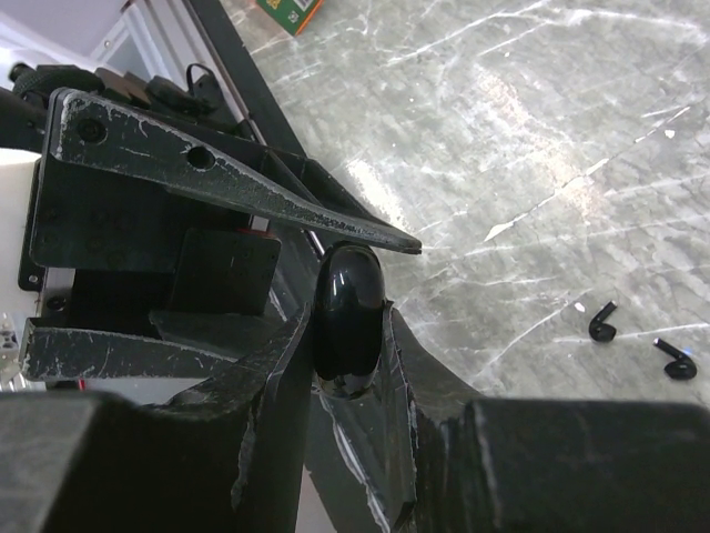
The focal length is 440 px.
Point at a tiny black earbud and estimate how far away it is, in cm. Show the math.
Location: (602, 332)
Edges: (602, 309), (602, 342)
Apparent size = 342 - 309 = 33 px
Actual size ≈ 2.5 cm
Distance from the camera = focal length × actual size / apparent size = 440 × 2.5 / 33 = 33.3 cm
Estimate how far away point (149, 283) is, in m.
0.188
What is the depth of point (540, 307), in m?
0.346
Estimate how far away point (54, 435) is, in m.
0.032
